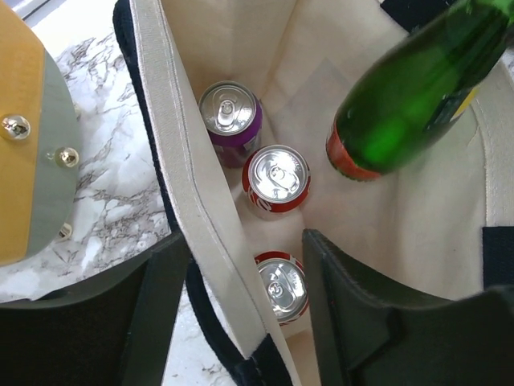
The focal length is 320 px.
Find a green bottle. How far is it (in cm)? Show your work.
Position in the image: (411, 96)
Edges: (391, 51), (458, 117)
Size in the image = √((458 - 391)² + (117 - 51)²) = 94 px
Real size ≈ 5.3 cm
Distance = focal length × real size / size in the image = 320 × 5.3 / 94 = 18.0 cm
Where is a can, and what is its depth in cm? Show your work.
Position in the image: (281, 271)
Edges: (274, 251), (298, 318)
Size in the image = √((298 - 274)² + (318 - 251)²) = 71 px
Real size ≈ 6.0 cm
Distance = focal length × real size / size in the image = 320 × 6.0 / 71 = 27.0 cm
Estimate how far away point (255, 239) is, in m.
0.381
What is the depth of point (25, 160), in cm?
28.2
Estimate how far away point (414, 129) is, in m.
0.184
